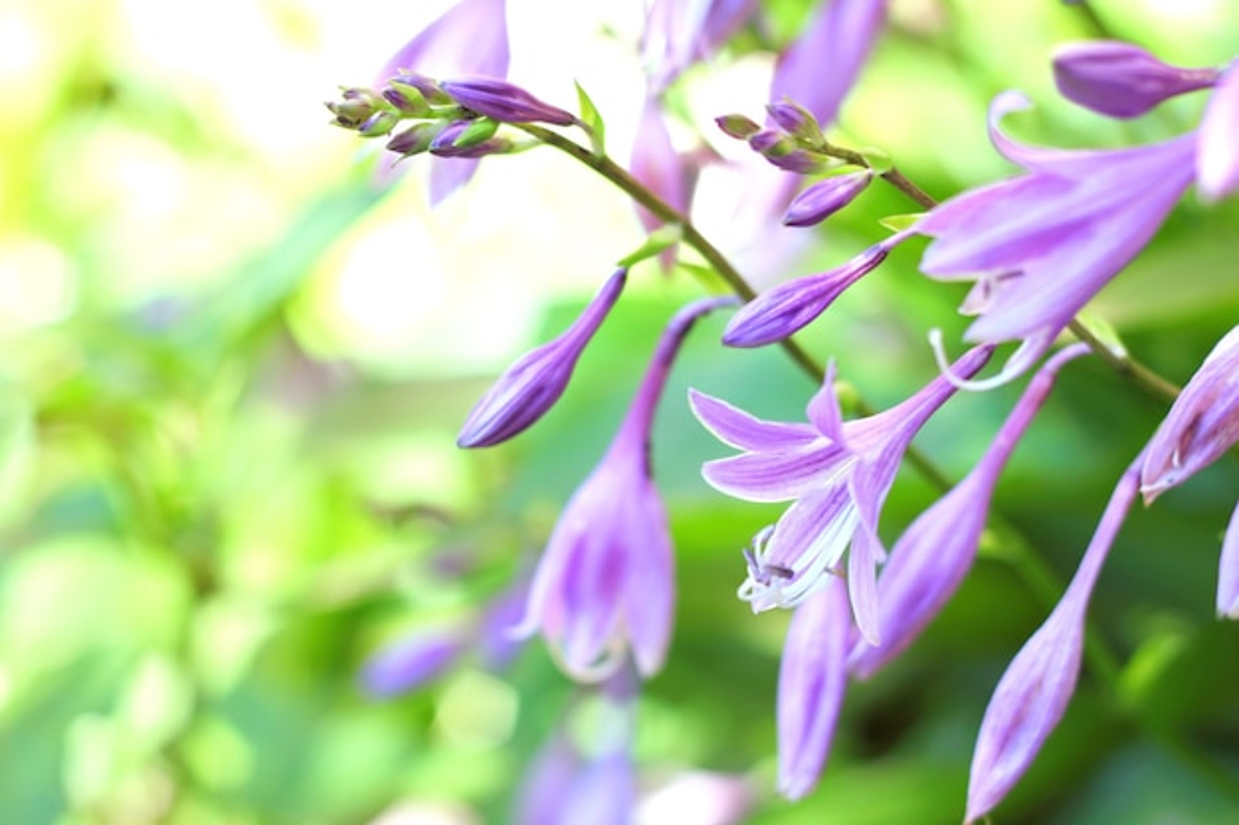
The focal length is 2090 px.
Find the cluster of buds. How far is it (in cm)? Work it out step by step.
Position in the image: (444, 115)
Edges: (327, 107), (574, 117)
Size in pixels = sqrt((574 - 327)^2 + (117 - 107)^2) = 247 px
Actual size: about 2.8 cm
Distance from the camera = focal length * actual size / size in pixels = 2090 * 2.8 / 247 = 23.7 cm
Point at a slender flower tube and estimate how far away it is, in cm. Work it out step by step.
Position in the image: (616, 547)
Edges: (580, 677), (683, 309)
Size in pixels = sqrt((683 - 580)^2 + (677 - 309)^2) = 382 px
Actual size: about 5.3 cm
Distance from the camera = focal length * actual size / size in pixels = 2090 * 5.3 / 382 = 29.0 cm
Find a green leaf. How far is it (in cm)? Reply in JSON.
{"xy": [592, 121], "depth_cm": 25.5}
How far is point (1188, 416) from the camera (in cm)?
22.1
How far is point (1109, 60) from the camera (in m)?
0.212
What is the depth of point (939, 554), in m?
0.259
